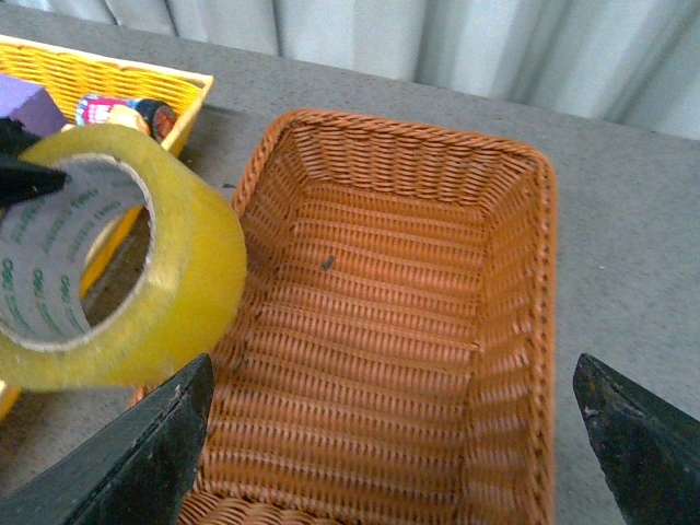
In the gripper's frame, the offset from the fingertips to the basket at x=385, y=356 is 2 cm to the right, 15 cm down and 17 cm forward.
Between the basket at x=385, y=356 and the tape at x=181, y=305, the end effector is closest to the tape.
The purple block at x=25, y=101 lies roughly 45 cm from the fingertips.
